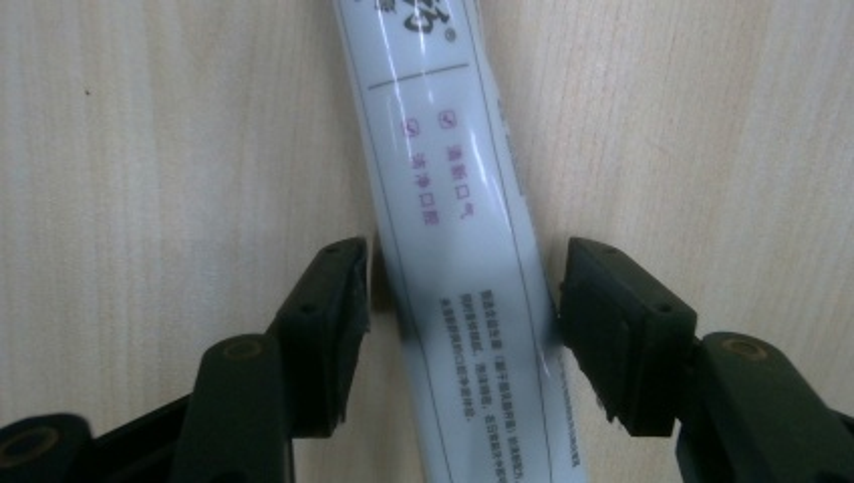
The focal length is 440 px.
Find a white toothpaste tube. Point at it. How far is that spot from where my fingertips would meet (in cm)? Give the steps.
Where the fingertips would meet: pixel (461, 267), depth ≈ 11.2 cm
White toothpaste tube: pixel (454, 202), depth ≈ 8.4 cm
Ahead = object depth - fingertip depth = 8.4 - 11.2 = -2.8 cm
Right of the fingertips ≈ -0.4 cm
Down from the fingertips ≈ -1.4 cm
Straight-line distance = √(ahead² + right² + down²) = √((-2.8)² + (-0.4)² + (-1.4)²) = 3.2 cm
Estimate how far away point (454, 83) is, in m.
0.082
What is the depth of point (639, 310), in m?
0.068
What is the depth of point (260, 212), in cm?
11.4
